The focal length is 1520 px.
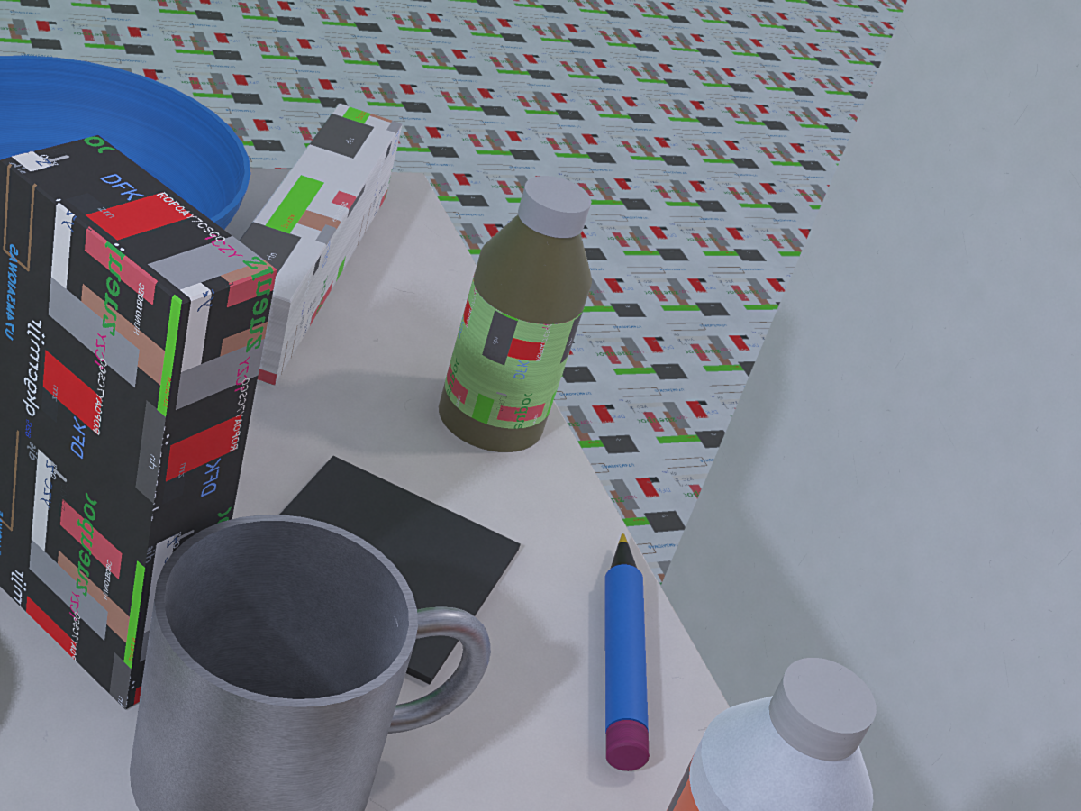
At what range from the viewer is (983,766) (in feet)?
3.08

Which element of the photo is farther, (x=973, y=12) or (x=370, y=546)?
(x=973, y=12)

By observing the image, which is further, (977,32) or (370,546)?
(977,32)

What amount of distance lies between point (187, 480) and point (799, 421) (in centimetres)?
67.5

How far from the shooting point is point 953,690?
96.0cm

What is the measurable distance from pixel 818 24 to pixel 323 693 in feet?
10.55

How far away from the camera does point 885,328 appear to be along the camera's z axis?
1.01 m

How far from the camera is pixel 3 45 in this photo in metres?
2.49

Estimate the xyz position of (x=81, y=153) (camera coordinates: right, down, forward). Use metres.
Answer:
(-0.148, -0.081, 0.490)

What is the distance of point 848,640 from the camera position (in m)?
1.06

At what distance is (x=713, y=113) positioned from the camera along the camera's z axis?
299.8 centimetres

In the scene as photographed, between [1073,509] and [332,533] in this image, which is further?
[1073,509]

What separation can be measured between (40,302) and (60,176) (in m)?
0.04

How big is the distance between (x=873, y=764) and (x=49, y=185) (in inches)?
29.48

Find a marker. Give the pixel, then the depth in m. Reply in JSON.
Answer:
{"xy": [625, 663], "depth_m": 0.607}

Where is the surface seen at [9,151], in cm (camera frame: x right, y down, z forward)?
(-27.4, -13.1, 78.5)

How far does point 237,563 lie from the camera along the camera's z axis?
0.53 metres

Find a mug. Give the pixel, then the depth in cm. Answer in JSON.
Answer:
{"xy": [283, 642], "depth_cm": 55.7}

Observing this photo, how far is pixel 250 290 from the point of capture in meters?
0.46
